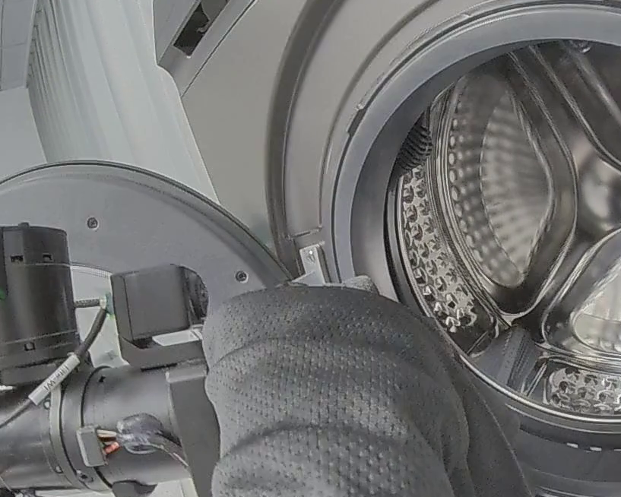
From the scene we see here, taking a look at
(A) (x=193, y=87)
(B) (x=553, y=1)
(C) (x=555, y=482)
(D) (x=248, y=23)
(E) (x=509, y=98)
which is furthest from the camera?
(E) (x=509, y=98)

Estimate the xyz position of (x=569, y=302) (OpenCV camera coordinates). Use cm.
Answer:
(34.6, 6.8, 45.5)

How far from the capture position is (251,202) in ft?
1.20

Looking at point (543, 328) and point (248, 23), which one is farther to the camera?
point (543, 328)

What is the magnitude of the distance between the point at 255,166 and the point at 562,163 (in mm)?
345

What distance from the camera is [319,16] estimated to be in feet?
0.79

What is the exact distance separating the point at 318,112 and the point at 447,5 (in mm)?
120

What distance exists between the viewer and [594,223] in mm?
396

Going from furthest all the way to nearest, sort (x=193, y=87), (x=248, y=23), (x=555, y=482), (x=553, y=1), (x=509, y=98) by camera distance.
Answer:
(x=509, y=98) > (x=193, y=87) > (x=248, y=23) > (x=555, y=482) > (x=553, y=1)

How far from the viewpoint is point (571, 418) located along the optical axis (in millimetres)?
271

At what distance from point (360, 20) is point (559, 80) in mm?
293

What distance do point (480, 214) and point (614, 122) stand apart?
8.39 inches

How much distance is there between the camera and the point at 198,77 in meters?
0.36

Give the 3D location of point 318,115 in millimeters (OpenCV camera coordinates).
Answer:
(4, -95, 281)

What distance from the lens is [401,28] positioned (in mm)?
207

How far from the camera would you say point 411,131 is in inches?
10.91

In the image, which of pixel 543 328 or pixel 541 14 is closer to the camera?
pixel 541 14

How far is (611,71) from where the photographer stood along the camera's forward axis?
331 millimetres

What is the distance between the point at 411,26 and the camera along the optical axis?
203mm

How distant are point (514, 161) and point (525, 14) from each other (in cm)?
34.1

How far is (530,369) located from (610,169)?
0.836ft

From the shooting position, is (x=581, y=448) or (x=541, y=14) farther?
(x=581, y=448)

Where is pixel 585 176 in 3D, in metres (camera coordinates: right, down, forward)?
(0.310, -0.092, 0.383)
